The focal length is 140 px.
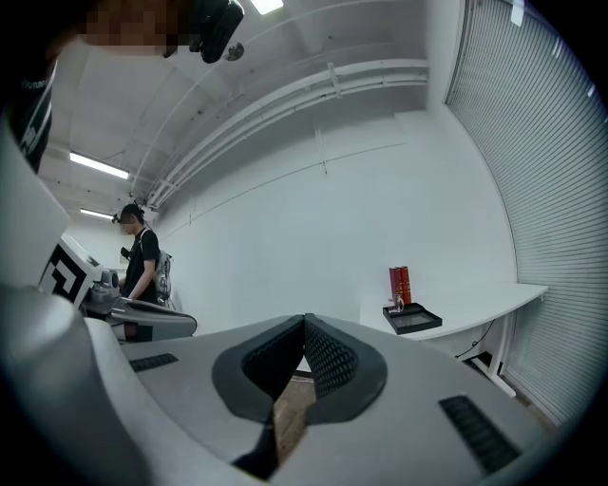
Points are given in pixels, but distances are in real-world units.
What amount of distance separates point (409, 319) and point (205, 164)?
106.28 inches

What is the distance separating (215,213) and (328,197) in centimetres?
162.1

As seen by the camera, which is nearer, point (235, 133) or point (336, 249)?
point (336, 249)

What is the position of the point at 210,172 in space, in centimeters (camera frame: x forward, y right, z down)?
(211.5, -166.7, -126.0)

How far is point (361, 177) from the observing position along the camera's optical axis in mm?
1181

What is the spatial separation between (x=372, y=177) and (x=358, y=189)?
0.565 ft

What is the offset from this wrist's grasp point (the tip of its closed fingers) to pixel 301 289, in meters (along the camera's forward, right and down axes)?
(1.140, -0.023, 0.354)

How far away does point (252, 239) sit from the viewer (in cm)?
152.1

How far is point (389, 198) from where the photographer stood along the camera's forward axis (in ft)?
3.515

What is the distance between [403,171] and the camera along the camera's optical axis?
1046 millimetres

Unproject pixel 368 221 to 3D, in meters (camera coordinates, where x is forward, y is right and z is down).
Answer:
(1.117, 0.519, -0.181)

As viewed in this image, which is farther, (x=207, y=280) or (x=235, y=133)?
(x=207, y=280)

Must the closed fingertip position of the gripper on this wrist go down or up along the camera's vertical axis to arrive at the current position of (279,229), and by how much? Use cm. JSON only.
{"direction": "up", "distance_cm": 19.6}

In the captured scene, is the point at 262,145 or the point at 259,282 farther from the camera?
the point at 262,145

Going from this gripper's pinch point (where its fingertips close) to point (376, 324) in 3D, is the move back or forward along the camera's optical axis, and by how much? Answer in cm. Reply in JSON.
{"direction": "forward", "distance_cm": 55.2}

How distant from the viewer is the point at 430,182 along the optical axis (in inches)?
37.14

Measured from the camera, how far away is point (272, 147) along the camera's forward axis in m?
1.634

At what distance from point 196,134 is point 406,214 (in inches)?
115.37

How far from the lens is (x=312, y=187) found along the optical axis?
1341mm

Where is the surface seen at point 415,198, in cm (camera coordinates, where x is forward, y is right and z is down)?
(98.9, 91.4, -37.1)

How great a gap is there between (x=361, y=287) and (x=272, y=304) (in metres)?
0.852

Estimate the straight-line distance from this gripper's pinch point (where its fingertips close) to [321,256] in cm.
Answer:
112.7

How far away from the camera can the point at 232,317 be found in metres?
1.505

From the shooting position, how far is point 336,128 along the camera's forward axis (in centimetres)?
134.4

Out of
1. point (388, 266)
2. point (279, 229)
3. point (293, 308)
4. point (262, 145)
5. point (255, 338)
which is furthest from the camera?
point (262, 145)

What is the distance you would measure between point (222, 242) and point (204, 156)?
1.215 metres

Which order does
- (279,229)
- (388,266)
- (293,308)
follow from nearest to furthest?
(388,266) → (293,308) → (279,229)
